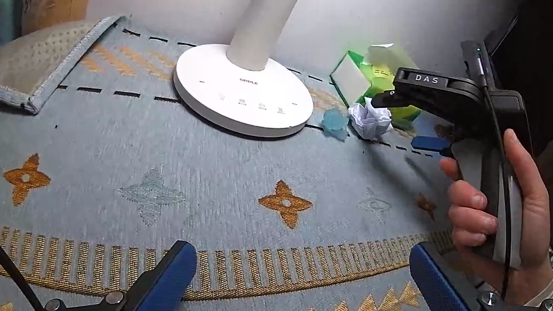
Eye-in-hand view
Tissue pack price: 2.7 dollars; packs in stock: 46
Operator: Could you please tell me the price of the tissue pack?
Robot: 2.7 dollars
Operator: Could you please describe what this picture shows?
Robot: A hand holds a black and grey gripper device over a patterned blue-grey cloth, with a round white base, crumpled scraps and a green and white package towards the back.
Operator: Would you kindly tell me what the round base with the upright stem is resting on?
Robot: A patterned cloth
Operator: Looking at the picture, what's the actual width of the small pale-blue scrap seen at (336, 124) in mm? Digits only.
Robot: 32
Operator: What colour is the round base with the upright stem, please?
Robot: White
